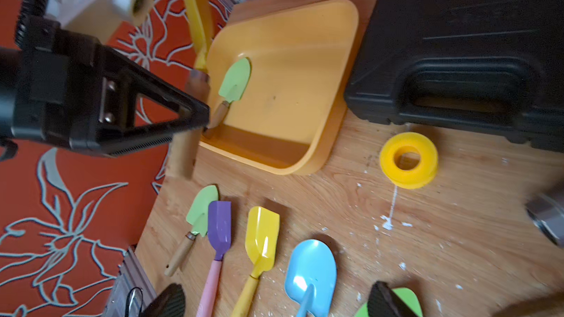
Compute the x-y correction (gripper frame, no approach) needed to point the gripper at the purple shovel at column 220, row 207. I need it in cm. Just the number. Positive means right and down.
(-11.2, 18.4)
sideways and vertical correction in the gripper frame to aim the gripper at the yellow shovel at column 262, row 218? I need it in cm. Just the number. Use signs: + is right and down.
(-2.7, 15.7)
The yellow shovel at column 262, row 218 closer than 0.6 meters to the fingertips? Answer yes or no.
Yes
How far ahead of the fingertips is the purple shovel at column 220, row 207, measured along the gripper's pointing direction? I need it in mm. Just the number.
302
